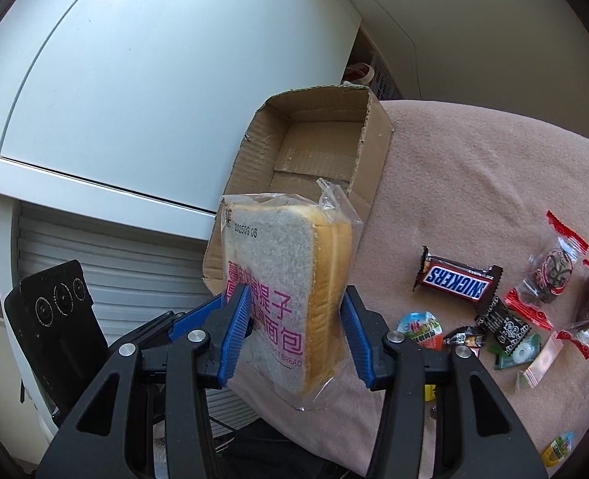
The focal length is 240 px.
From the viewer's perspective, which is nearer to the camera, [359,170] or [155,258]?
[359,170]

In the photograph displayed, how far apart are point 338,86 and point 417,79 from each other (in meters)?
0.627

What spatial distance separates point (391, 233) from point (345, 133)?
0.130 meters

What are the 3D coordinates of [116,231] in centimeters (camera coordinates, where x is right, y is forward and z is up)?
(-32.2, 34.4, 1.1)

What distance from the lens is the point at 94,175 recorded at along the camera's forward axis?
0.202 metres

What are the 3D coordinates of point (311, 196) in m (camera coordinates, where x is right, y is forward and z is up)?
(0.020, 0.275, 0.050)

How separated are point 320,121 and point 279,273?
0.825 ft

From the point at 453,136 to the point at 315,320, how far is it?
210 millimetres

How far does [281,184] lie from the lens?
0.313 meters

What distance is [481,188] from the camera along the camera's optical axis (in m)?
0.157

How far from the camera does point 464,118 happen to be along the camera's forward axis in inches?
6.57

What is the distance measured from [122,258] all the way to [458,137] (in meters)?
0.534

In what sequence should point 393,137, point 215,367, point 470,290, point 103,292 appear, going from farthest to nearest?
point 103,292 → point 393,137 → point 470,290 → point 215,367

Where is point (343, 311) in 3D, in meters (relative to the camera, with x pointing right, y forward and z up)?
(0.022, 0.102, -0.032)

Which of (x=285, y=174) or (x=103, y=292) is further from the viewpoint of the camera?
(x=103, y=292)

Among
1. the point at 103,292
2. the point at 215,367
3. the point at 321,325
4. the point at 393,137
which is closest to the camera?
the point at 215,367

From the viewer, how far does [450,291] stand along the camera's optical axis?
0.156 m

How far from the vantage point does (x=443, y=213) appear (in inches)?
7.11

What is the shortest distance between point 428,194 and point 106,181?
35.1 centimetres

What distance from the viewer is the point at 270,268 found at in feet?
0.335

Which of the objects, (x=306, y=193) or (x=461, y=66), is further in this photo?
(x=461, y=66)

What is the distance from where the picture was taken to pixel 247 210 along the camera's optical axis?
0.367ft

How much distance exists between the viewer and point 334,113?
9.98 inches
